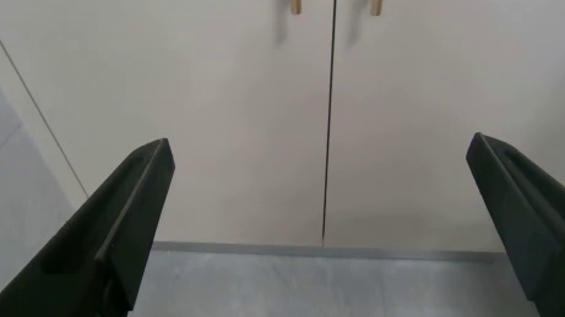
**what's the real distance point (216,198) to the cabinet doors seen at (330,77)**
Roughly 12.4 in.

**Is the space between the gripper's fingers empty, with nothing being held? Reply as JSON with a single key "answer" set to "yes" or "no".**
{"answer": "yes"}

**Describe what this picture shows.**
Two dark gripper fingers frame a view of closed, pale cabinet doors with small tan handles, above a grey surface.

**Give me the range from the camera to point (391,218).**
Around 28.5 in.

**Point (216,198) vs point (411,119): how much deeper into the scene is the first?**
5.7 in, approximately.

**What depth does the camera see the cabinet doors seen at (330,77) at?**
The camera is 21.2 in from the cabinet doors seen at (330,77).

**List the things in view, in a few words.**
cabinet doors, handles, gripper fingers, grey surface

